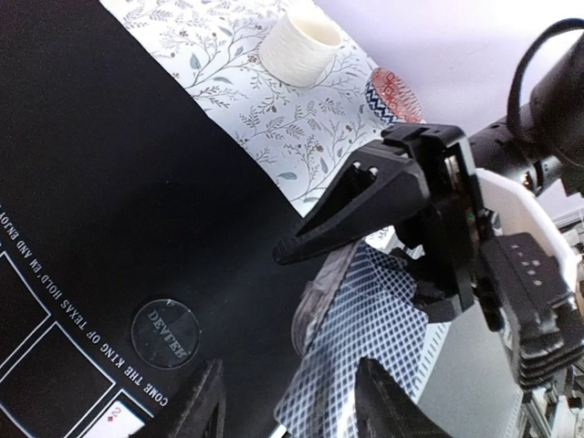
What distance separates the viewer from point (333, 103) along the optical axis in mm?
461

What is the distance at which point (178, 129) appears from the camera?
0.311m

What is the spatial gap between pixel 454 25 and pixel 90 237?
2.250 feet

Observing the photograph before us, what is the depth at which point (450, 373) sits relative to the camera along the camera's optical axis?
387mm

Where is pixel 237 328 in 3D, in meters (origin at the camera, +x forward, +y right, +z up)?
(0.268, -0.047, -0.104)

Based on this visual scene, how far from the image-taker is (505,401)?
444 mm

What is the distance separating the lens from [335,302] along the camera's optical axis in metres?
0.109

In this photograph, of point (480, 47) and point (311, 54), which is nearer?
point (311, 54)

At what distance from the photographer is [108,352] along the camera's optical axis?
20.7 cm

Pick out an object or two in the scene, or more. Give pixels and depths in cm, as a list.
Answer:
- dealer disc (165, 332): 23.4 cm

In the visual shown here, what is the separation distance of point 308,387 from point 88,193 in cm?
25.3

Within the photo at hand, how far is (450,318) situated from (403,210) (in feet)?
0.240

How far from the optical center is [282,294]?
0.988ft

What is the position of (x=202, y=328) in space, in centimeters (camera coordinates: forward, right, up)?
(25.3, -7.6, -10.0)

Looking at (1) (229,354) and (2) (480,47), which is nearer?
(1) (229,354)

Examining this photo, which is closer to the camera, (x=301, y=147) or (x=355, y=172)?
(x=355, y=172)

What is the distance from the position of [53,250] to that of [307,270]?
248mm

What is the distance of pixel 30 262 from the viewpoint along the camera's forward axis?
19.7cm
